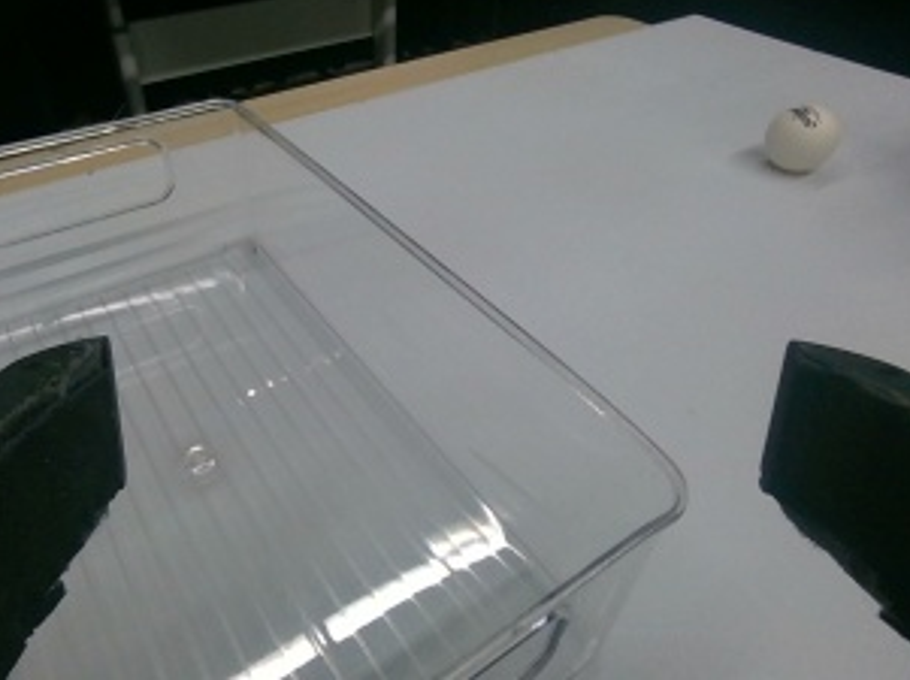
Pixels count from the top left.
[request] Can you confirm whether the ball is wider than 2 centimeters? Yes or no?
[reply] Yes
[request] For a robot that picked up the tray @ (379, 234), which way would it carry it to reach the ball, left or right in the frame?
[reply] right
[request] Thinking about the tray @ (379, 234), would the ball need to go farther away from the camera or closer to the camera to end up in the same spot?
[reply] closer
